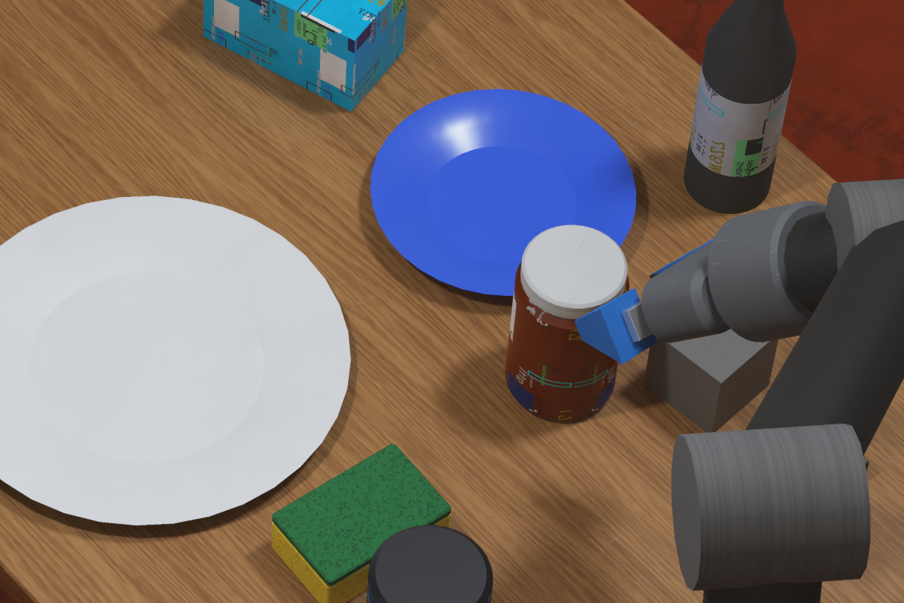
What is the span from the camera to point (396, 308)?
230.5 cm

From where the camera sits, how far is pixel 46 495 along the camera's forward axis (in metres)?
2.182

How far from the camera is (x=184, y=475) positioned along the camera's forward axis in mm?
2203

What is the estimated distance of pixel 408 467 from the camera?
2183mm

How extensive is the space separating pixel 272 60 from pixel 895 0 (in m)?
1.306

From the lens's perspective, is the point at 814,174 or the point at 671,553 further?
the point at 814,174

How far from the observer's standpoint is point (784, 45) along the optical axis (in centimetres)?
225.6

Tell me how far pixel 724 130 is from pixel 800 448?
2.260ft

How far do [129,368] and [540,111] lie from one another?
351 millimetres

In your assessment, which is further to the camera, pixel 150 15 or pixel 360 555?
pixel 150 15

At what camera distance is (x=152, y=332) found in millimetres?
2277

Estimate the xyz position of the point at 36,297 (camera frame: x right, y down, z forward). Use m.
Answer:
(-0.274, -0.003, 2.284)

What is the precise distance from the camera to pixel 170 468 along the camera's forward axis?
2209 mm

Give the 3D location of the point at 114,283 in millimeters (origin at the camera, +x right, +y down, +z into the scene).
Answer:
(-224, -12, 2300)

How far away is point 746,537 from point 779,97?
2.317 feet

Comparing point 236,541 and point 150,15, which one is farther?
point 150,15

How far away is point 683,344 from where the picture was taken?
87.63 inches
